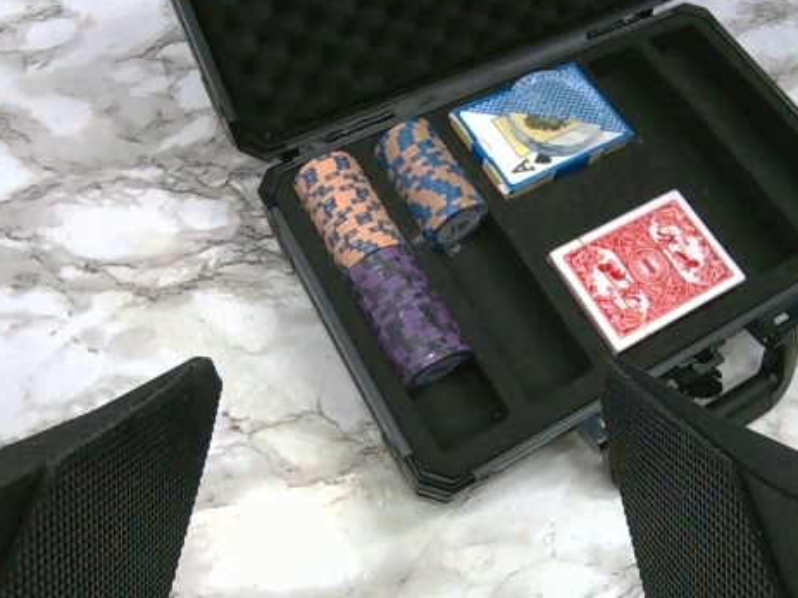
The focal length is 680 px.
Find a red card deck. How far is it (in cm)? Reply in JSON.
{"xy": [652, 264], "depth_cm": 37.0}
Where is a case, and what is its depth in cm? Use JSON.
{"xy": [350, 4], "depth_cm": 39.3}
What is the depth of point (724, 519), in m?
0.087
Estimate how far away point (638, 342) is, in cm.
35.3
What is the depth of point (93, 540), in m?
0.096
